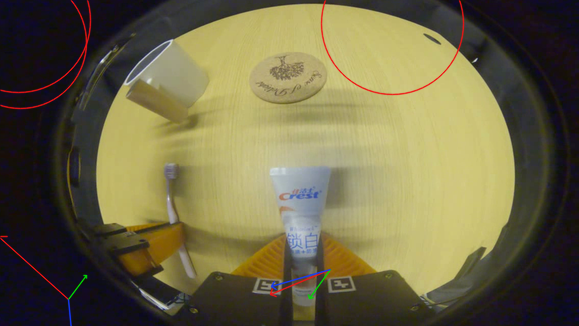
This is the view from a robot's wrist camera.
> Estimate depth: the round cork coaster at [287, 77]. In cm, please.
17.0cm.
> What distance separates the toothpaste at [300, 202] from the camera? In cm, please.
11.6cm.
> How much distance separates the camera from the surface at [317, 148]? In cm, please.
15.6cm.
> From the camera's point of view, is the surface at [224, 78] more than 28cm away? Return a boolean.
False
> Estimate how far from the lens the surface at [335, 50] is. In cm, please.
17.4cm.
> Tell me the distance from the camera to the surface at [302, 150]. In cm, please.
15.8cm.
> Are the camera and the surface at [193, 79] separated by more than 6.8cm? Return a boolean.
True
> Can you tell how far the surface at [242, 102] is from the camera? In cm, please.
17.7cm.
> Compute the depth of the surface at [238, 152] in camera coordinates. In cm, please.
16.8cm.
